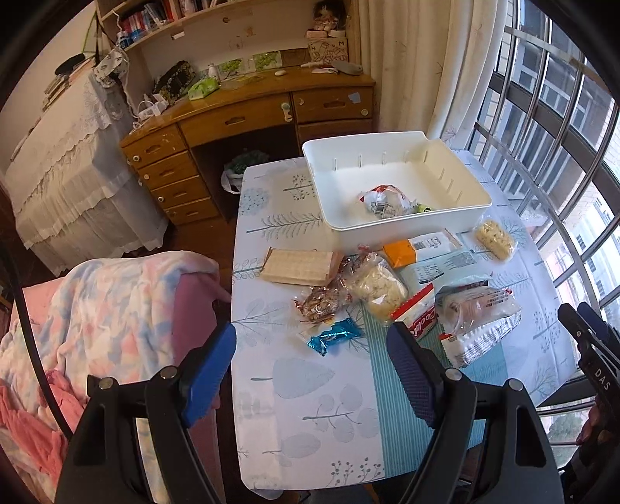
Comparing how far the spot at <425, 158> and the spot at <498, 371> are from the camera, the farther is the spot at <425, 158>.
Relative to the camera, the spot at <253, 198> sits at a depth of 0.495 metres.
The camera is separated from the spot at <111, 183> by 0.838 metres.
From the lens, the spot at <328, 435> is about 0.256 metres away.
